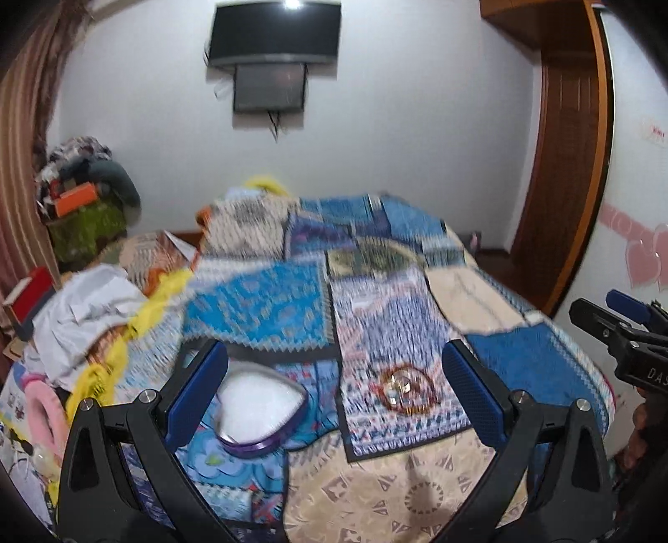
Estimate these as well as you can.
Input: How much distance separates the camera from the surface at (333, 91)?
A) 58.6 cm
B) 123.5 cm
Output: B
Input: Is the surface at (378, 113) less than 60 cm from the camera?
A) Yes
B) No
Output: B
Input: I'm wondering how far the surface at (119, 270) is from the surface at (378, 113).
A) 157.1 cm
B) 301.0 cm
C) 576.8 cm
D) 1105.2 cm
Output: A
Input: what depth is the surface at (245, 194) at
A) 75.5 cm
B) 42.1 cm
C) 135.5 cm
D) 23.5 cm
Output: A
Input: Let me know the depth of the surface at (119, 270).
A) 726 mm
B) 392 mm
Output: A
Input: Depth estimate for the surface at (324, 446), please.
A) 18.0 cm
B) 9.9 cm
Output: A
